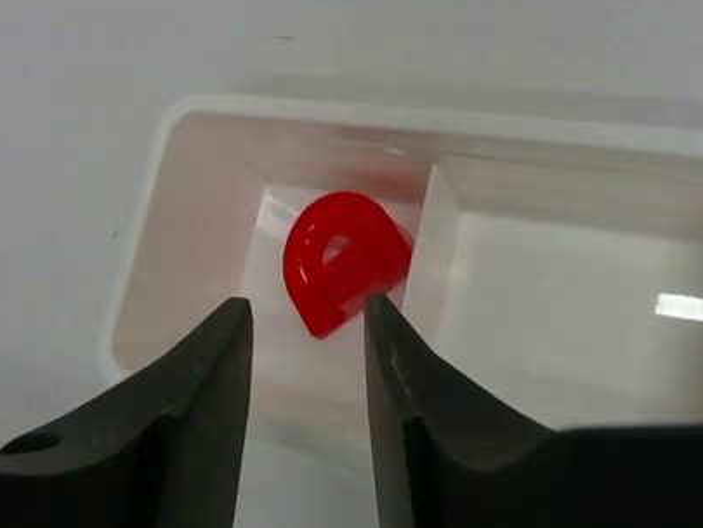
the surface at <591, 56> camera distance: 0.239 metres
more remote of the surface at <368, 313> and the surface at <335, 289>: the surface at <335, 289>
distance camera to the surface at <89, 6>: 0.334 metres
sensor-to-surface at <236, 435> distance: 0.125 metres
